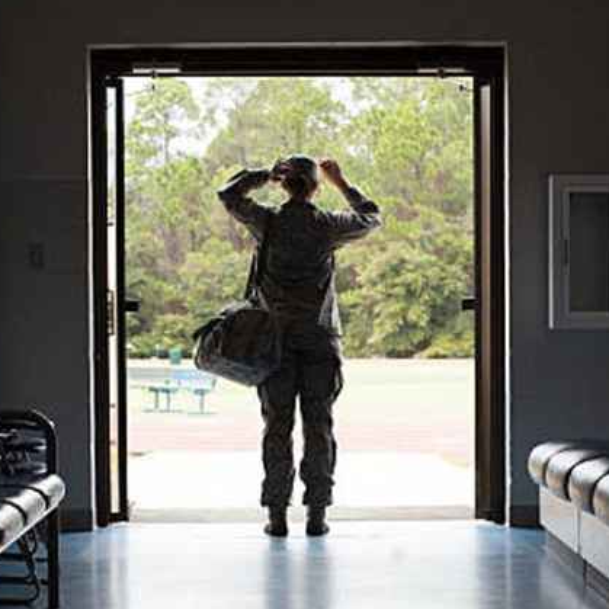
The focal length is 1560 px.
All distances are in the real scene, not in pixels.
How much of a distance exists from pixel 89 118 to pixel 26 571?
2.57 metres

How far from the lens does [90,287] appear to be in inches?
309

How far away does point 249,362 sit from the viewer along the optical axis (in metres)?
7.40

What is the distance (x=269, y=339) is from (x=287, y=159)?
949mm

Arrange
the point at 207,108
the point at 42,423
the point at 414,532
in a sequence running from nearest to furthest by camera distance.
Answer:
the point at 42,423
the point at 414,532
the point at 207,108

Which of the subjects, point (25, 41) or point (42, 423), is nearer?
point (42, 423)

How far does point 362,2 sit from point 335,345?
5.62 feet

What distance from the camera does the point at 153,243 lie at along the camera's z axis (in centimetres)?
974

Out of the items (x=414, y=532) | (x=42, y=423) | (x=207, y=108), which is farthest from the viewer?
(x=207, y=108)

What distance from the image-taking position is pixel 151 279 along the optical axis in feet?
31.9

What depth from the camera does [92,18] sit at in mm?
7807

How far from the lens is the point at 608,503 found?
4.94 m

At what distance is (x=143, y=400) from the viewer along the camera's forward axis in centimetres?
1129

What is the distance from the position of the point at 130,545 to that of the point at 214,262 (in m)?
3.49

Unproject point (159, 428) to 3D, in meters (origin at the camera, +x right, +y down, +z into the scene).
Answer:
(-1.07, 0.91, 11.45)

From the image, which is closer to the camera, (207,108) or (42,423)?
(42,423)

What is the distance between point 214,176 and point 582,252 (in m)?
3.20

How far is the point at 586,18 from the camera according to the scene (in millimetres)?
7784

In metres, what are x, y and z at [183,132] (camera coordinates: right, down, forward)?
(-0.75, -1.06, 9.72)

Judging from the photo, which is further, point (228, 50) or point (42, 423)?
point (228, 50)

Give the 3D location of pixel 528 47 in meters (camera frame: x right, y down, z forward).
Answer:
(1.11, -1.28, 7.78)

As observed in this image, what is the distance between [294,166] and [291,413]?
1.20 metres

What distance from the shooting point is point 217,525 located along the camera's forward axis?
7.77 meters
